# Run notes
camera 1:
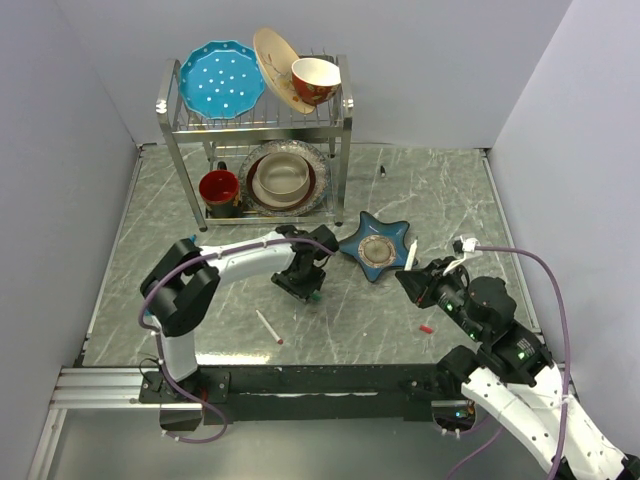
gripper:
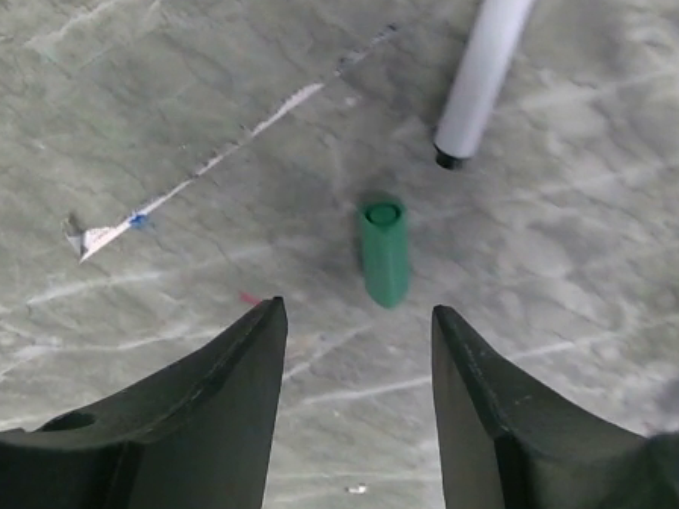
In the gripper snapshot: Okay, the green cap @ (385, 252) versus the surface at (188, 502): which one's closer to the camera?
The surface at (188, 502)

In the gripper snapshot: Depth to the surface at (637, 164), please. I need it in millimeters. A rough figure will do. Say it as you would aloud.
One hundred fifty-three millimetres

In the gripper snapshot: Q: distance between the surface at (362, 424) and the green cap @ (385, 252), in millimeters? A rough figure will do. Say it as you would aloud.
One hundred four millimetres

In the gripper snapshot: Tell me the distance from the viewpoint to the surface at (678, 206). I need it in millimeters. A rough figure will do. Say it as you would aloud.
One hundred sixty-five millimetres

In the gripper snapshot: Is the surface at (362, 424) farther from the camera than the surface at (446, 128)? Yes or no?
Yes

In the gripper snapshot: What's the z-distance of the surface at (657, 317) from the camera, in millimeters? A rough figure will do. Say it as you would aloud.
Two hundred one millimetres

